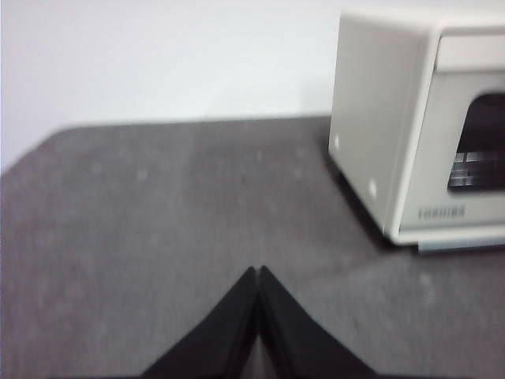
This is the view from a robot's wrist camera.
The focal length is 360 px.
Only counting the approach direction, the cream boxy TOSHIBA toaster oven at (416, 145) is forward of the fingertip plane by 15.9 centimeters.
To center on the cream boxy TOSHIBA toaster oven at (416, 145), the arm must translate right.
